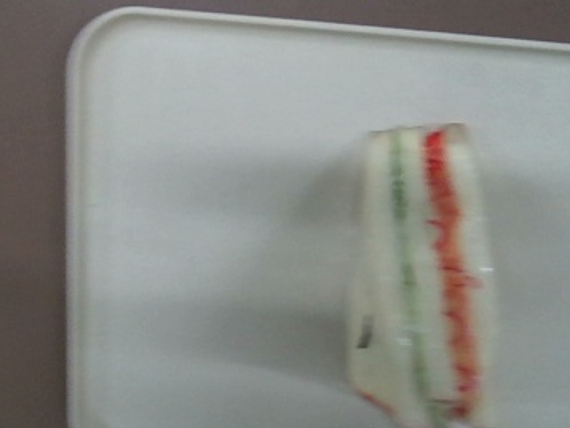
- depth of the point at x=551, y=217: 0.334 m
- camera depth of the point at x=360, y=384: 0.282 m
- distance from camera to the point at x=526, y=371: 0.357 m
- dist the point at x=526, y=371 to the point at x=125, y=398: 0.233 m
- range the point at x=240, y=136 to the point at x=551, y=217: 0.168 m
